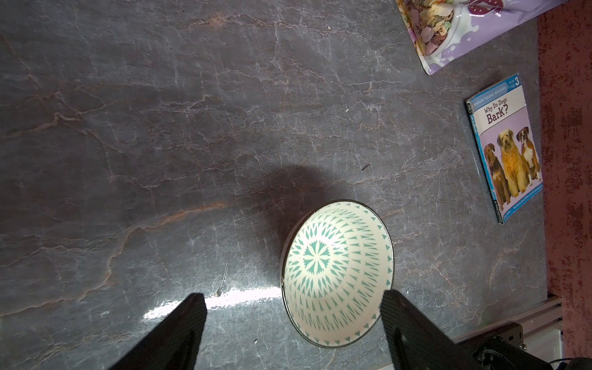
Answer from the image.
(1) Which lateral side of the fingertips, as seen in the photo, is the lilac pouch seen at (x=449, y=26) on?
Solution: right
(2) Seen in this image, does the small round white patterned bowl seen at (x=338, y=269) lie right or left of the gripper?
Solution: right
(3) Picture-wise, does getting the lilac pouch seen at (x=449, y=26) to the small round white patterned bowl seen at (x=338, y=269) require moving it down or up?
Solution: down
